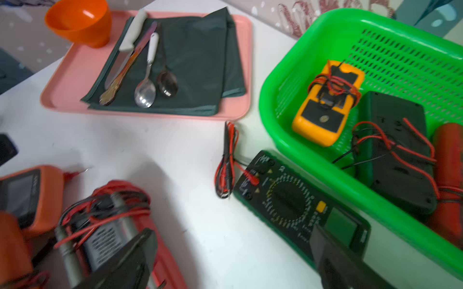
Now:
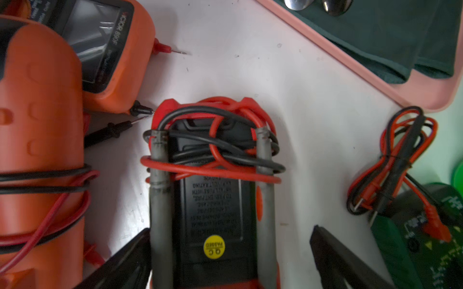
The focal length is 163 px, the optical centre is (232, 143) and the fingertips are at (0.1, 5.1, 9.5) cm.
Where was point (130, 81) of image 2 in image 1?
[51, 207]
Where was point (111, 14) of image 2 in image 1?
[28, 179]
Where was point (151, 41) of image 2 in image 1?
[60, 176]
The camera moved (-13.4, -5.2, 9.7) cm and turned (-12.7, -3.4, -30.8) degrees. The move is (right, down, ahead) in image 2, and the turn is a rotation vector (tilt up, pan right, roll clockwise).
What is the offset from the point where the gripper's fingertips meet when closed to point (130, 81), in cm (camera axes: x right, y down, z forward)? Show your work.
Match in image 1: (51, 207)
Lens distortion: small
With the camera's turn undone = (51, 207) rotated by (12.7, 3.4, 30.8) degrees = (73, 76)
Parallax in x = 73 - 130 = -57 px
Pixels from centre = 73 - 232 = -159 px
Depth = (focal length * move right - pixels from centre * move ahead) / parallax = (163 * (-13.4) - (-159) * 9.7) / (-57) = (-2184.2 - (-1542.3)) / (-57) = -641.9 / (-57) = 11.3 cm
Right of the camera ≈ -7.1 cm
Down from the camera ≈ -4.0 cm
From the fingertips = (right, down, depth) - fingertips = (-7.1, -4.0, 11.3) - (0.1, 5.1, 9.5) = (-7.2, -9.1, 1.8) cm
If I closed now, would that point be between the fingertips? no
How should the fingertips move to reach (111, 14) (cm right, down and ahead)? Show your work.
Match in image 1: (28, 179)
Lens distortion: small
With the camera's turn undone = (28, 179) rotated by (12.7, 3.4, 30.8) degrees = (61, 39)
Parallax in x = 61 - 111 = -50 px
Pixels from centre = 61 - 232 = -171 px
Depth = (focal length * move right - pixels from centre * move ahead) / parallax = (163 * (-13.4) - (-171) * 9.7) / (-50) = (-2184.2 - (-1658.7)) / (-50) = -525.5 / (-50) = 10.5 cm
Right of the camera ≈ -7.9 cm
Down from the camera ≈ -7.8 cm
From the fingertips = (right, down, depth) - fingertips = (-7.9, -7.8, 10.5) - (0.1, 5.1, 9.5) = (-8.0, -12.9, 1.0) cm
If I closed now, would that point be between the fingertips? no
